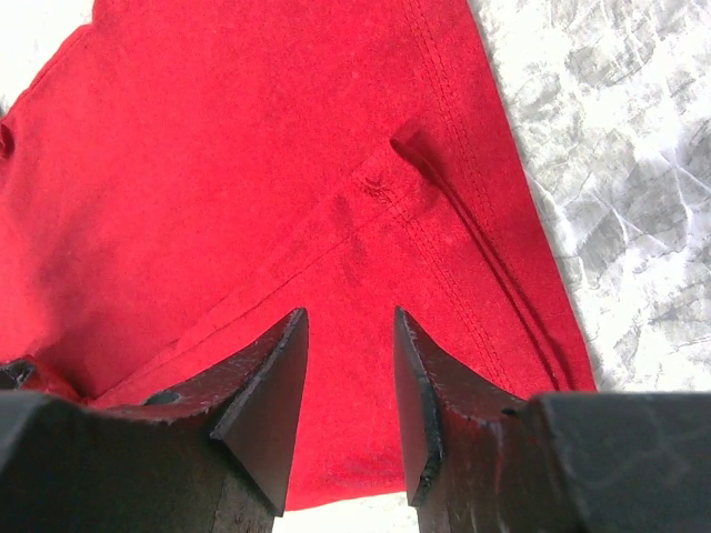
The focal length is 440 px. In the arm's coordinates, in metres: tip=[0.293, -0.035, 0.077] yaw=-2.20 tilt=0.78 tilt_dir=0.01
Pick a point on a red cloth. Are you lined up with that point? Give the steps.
Red cloth: at (206, 180)
Where the gripper would land if lowered vertically: (424, 271)
Error right in the image: about -0.141 m
Error up in the image: about 0.035 m
Image right, in the arm's axes = (cos(yaw), sin(yaw)) = (cos(-2.20), sin(-2.20)) = (-0.589, -0.808)
Image up, in the arm's axes = (-sin(yaw), cos(yaw)) = (0.808, -0.589)
Move = error right * image right + error up * image up = -0.141 * (-0.589, -0.808) + 0.035 * (0.808, -0.589) = (0.111, 0.093) m
New position = tip + move = (0.293, -0.035) + (0.111, 0.093) = (0.404, 0.058) m
Length of the move = sqrt(0.111^2 + 0.093^2) = 0.145 m
Lined up (within 0.02 m)? 0.145 >= 0.02, so no
